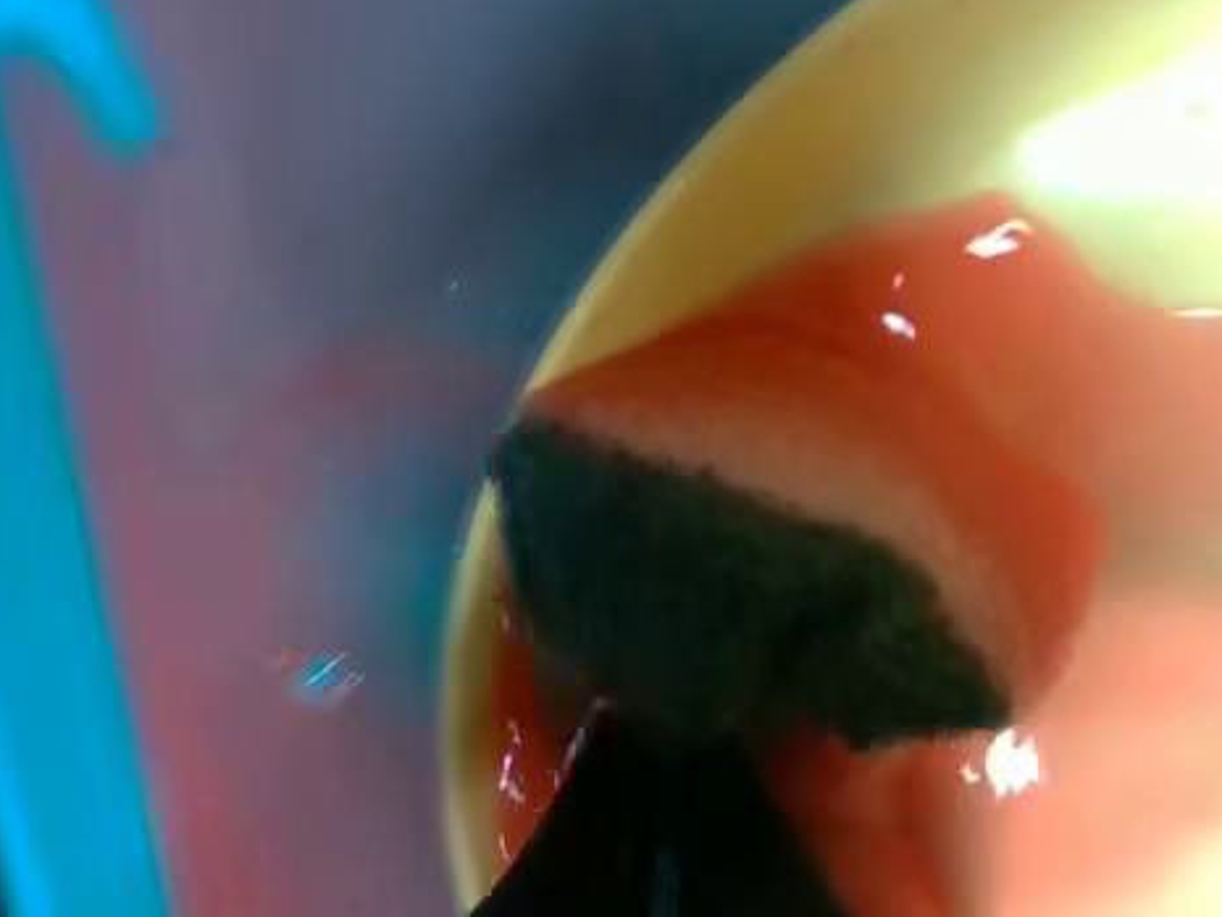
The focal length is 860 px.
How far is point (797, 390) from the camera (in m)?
0.09
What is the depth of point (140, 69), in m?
0.10
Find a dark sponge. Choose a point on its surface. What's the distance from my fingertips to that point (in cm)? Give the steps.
Where the fingertips would meet: pixel (654, 748), depth ≈ 9.5 cm
Dark sponge: pixel (745, 616), depth ≈ 8.4 cm
Forward = object depth − fingertip depth = 8.4 − 9.5 = -1.1 cm
Right of the fingertips ≈ 0.9 cm
Down from the fingertips ≈ -1.7 cm
Straight-line distance = √(forward² + right² + down²) = √((-1.1)² + 0.9² + (-1.7)²) = 2.2 cm
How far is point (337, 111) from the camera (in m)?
0.10
